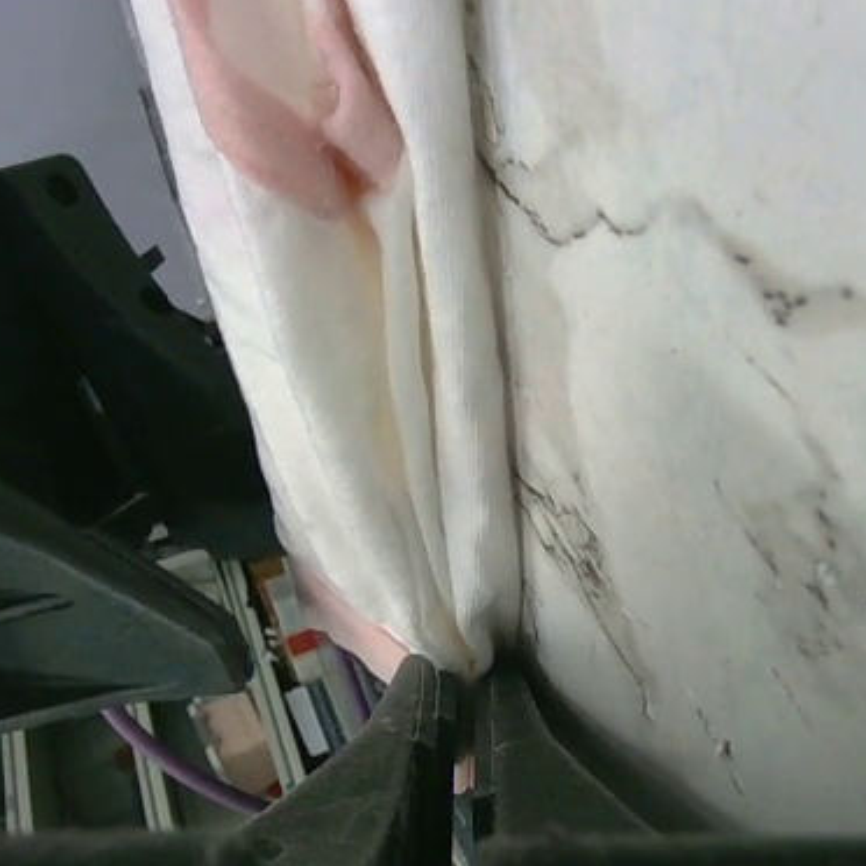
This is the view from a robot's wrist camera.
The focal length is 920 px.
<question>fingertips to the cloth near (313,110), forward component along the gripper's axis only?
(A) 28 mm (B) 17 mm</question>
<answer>(B) 17 mm</answer>
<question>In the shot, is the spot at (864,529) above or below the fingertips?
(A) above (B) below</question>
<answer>(A) above</answer>
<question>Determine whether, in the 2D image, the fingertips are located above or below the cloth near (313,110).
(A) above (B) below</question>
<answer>(B) below</answer>
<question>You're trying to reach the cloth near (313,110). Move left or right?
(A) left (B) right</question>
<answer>(A) left</answer>
